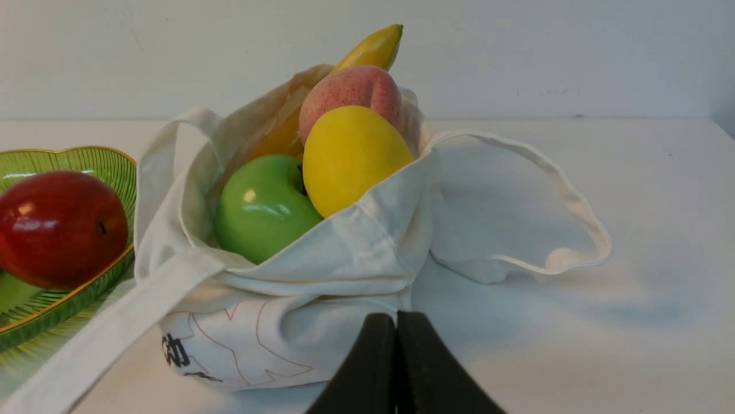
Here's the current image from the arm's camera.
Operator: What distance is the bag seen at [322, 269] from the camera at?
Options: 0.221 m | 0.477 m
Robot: 0.221 m
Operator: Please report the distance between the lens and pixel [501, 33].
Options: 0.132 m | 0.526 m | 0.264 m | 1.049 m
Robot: 0.526 m
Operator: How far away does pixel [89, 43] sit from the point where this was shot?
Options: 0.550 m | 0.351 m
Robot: 0.550 m
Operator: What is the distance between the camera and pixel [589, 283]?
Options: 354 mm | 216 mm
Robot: 354 mm
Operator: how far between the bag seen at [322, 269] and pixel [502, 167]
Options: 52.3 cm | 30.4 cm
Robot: 30.4 cm
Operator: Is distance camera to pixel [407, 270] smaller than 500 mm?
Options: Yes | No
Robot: Yes
